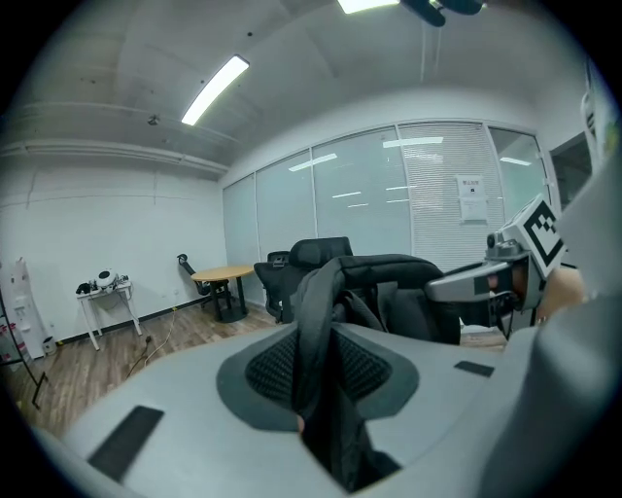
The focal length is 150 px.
How do point column 390, row 226 and point column 206, row 144 compare, which is closer to the camera?

Point column 390, row 226

When you look at this photo, can you tell me which of the two, point column 357, row 172 or point column 420, row 187, is positioned farther away from the camera that took it?

Point column 357, row 172

Point column 390, row 226 and point column 357, row 172: distance?

0.69 m

Given point column 369, row 234 and point column 258, row 168, return the one farther from the camera.

Point column 258, row 168

how far away is point column 206, row 144 from point column 197, row 131

0.38 m

How far is point column 197, row 131 from me, looking through this camera?

1.76 m

